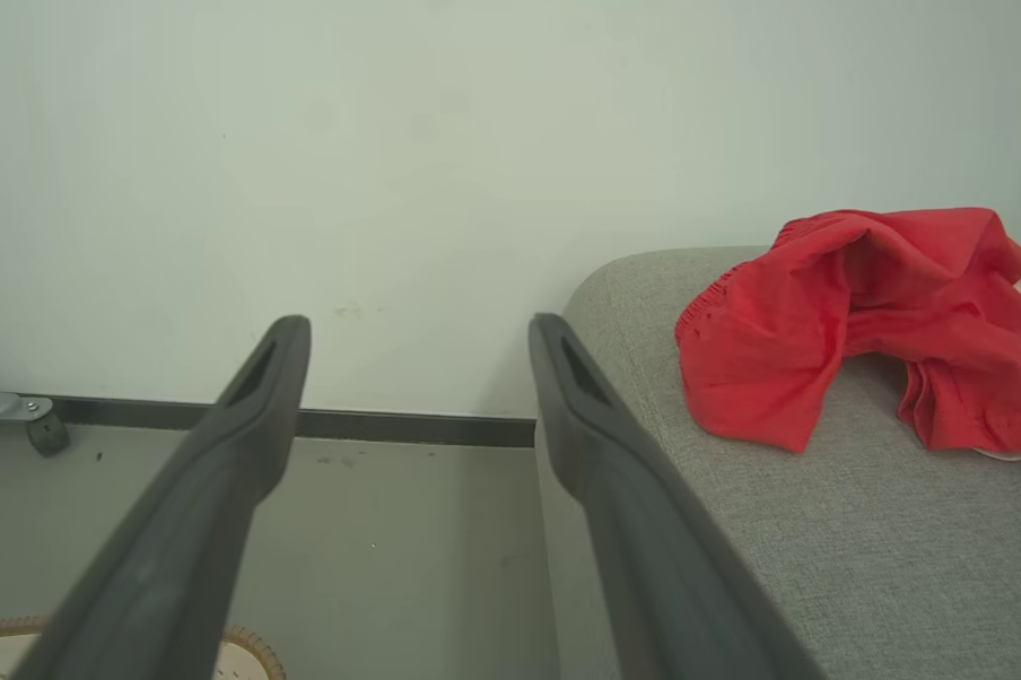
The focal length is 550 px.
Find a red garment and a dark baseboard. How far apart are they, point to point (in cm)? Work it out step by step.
Red garment: at (869, 282), depth ≈ 28.4 cm
Dark baseboard: at (376, 427), depth ≈ 75.0 cm
Offset across the image ≈ 35.2 cm
Depth offset = 75.0 - 28.4 = 46.6 cm
Distance = √(offset across the image² + depth offset²) = √(35.2² + 46.6²) = 58.4 cm
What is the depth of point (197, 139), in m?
0.57
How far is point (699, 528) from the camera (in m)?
0.07
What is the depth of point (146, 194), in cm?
60.9
